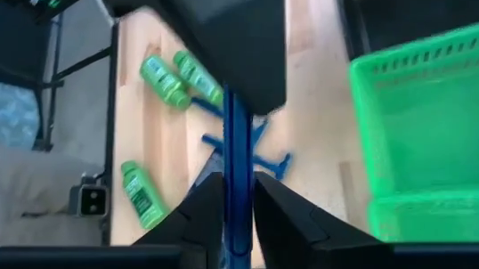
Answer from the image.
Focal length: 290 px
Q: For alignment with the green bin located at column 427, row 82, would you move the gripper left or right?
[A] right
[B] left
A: [A] right
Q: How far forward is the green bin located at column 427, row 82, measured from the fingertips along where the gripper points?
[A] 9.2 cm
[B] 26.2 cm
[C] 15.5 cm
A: [C] 15.5 cm
